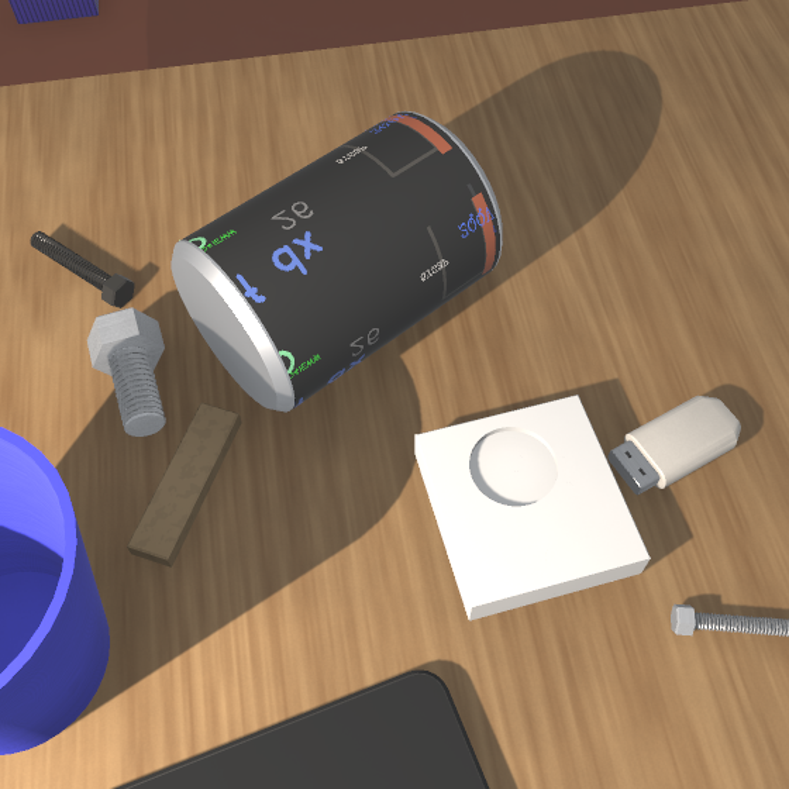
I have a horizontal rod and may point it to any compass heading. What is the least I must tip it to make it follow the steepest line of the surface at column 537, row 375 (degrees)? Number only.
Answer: 0
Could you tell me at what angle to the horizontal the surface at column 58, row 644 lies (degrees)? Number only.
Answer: 81
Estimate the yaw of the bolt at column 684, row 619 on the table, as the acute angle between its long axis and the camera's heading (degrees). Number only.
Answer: 85
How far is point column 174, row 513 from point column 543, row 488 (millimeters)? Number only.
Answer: 134
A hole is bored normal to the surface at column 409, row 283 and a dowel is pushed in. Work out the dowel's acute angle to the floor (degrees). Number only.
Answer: 21
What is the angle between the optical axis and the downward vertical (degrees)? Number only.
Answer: 31
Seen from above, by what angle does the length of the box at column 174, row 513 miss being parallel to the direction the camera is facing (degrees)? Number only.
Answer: 19
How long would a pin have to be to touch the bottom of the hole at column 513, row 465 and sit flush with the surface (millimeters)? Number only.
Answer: 3
